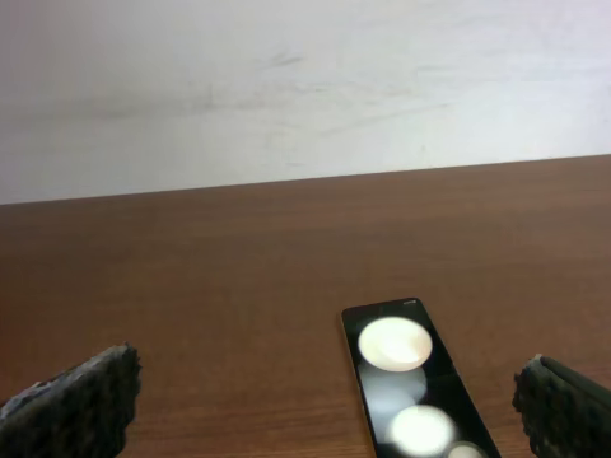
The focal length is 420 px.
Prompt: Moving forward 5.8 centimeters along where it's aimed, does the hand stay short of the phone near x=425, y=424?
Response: yep

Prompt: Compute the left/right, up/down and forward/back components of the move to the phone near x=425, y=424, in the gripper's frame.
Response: It's 0.056 meters to the right, 0.151 meters down and 0.107 meters forward in the gripper's frame.

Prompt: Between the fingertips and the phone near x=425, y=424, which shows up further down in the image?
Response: The phone near x=425, y=424 is further down in the image.

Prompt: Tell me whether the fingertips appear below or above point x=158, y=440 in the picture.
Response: The fingertips appear above point x=158, y=440 in the picture.

